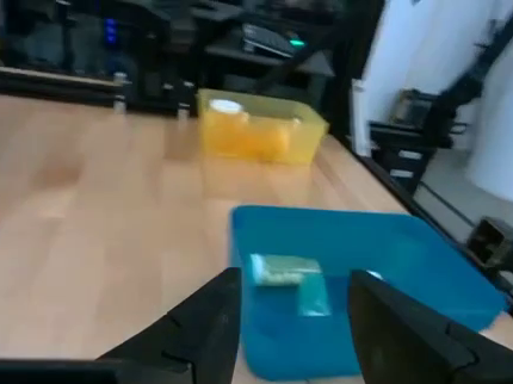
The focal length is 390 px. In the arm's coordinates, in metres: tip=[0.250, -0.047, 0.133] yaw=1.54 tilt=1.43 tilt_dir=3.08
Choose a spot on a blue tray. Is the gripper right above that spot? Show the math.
Blue tray: at (412, 265)
Spot straight below the gripper: below the picture
Error right in the picture ~ 0.156 m
Error up in the picture ~ 0.208 m
Picture right, in the arm's axes = (cos(yaw), sin(yaw)) = (cos(1.54), sin(1.54)) = (0.031, 1.000)
Picture up, in the arm's axes = (-sin(yaw), cos(yaw)) = (-1.000, 0.031)
Move = error right * picture right + error up * picture up = 0.156 * (0.031, 1.000) + 0.208 * (-1.000, 0.031) = (-0.203, 0.162) m
Target = tip + move = (0.250, -0.047) + (-0.203, 0.162) = (0.047, 0.115) m
Distance to move = sqrt((-0.203)**2 + 0.162**2) = 0.260 m
Lined up (within 0.02 m)? 0.260 >= 0.02, so no
